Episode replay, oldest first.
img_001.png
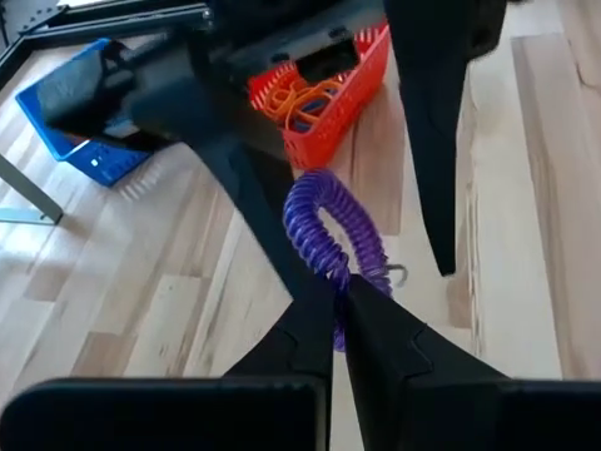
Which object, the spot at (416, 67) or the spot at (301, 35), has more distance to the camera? the spot at (301, 35)
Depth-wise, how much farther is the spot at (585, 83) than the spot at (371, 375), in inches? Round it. approximately 10 inches
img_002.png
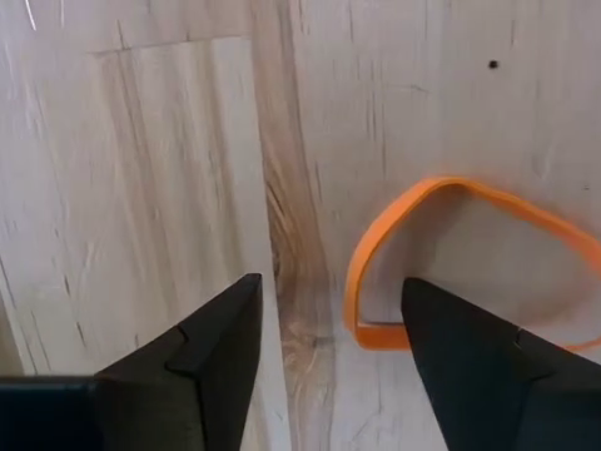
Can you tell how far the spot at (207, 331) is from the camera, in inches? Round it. approximately 3 inches
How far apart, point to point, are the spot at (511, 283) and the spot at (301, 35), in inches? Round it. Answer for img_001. approximately 8 inches
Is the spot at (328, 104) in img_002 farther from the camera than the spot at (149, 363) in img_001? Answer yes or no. no
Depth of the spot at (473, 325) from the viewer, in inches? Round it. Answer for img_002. approximately 3 inches
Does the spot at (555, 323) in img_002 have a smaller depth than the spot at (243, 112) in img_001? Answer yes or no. yes
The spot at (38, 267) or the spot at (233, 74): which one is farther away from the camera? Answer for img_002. the spot at (38, 267)
